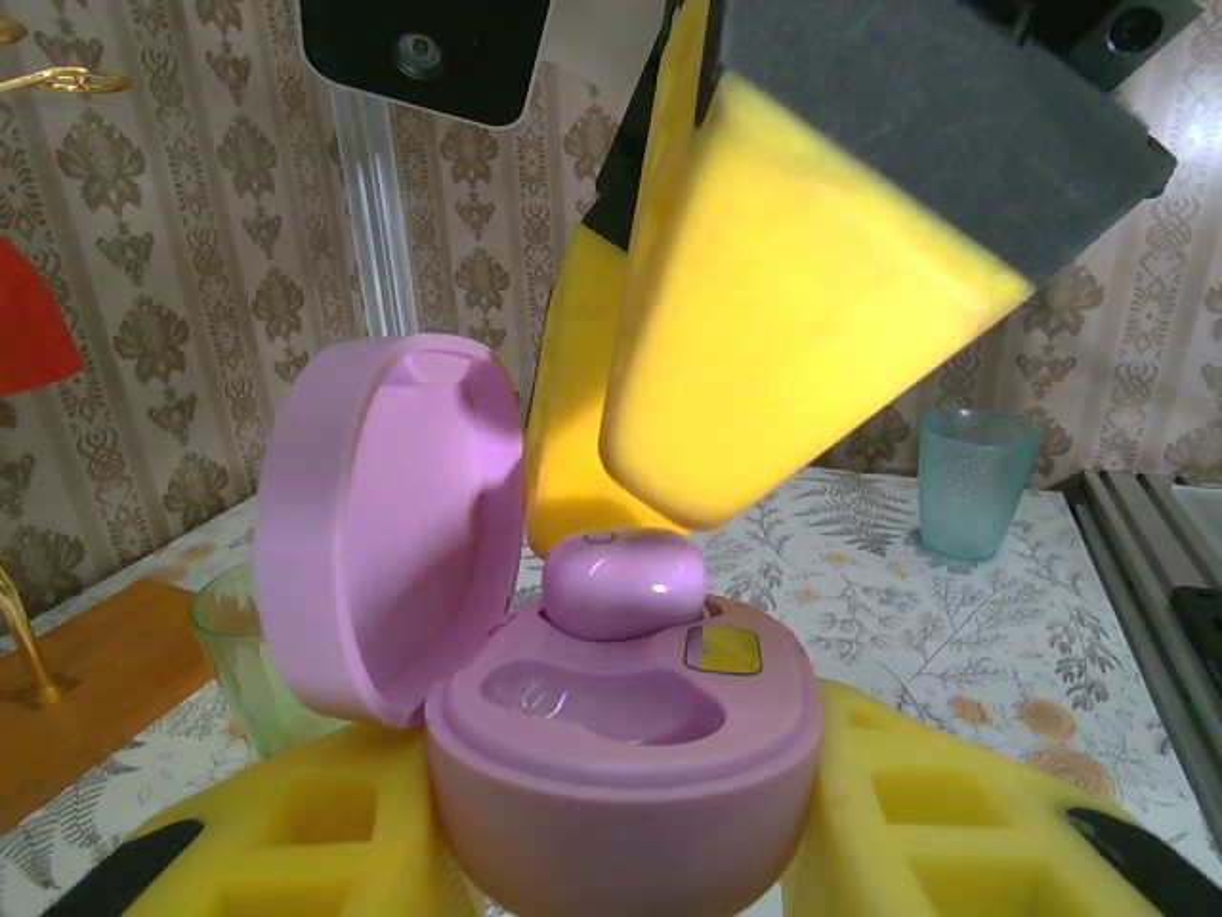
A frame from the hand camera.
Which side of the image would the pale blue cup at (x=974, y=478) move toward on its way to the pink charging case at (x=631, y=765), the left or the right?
Left.

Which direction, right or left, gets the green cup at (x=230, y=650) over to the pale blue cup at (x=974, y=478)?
Right.

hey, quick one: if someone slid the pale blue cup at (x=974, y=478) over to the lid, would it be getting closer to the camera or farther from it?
Closer.

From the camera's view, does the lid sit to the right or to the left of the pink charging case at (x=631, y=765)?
Left.

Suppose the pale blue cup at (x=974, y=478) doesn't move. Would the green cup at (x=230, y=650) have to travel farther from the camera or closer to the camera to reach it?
Farther.

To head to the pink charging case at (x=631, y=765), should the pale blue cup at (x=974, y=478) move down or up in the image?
Down.

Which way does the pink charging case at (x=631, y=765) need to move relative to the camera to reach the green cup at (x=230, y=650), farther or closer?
Farther.

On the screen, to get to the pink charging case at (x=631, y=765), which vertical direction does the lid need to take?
Down.

